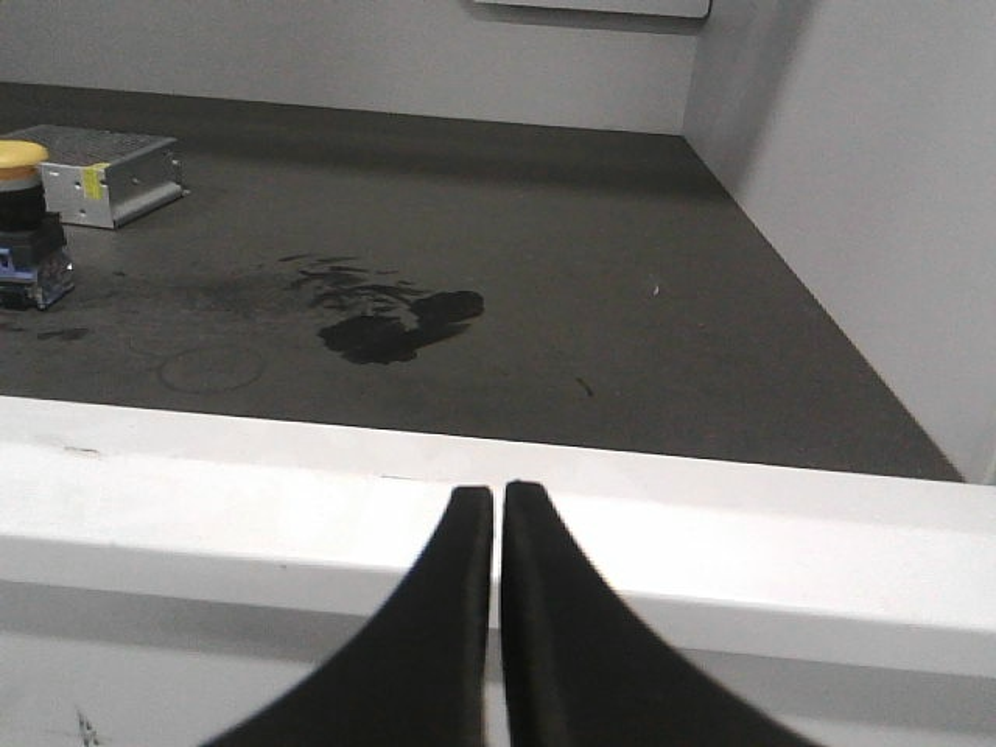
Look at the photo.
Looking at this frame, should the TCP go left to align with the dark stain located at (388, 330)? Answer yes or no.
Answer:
Yes
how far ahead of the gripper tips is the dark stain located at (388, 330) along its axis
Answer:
27.0 cm
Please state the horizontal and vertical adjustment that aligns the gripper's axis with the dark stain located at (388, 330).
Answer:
Left: 5.3 cm, then down: 6.2 cm
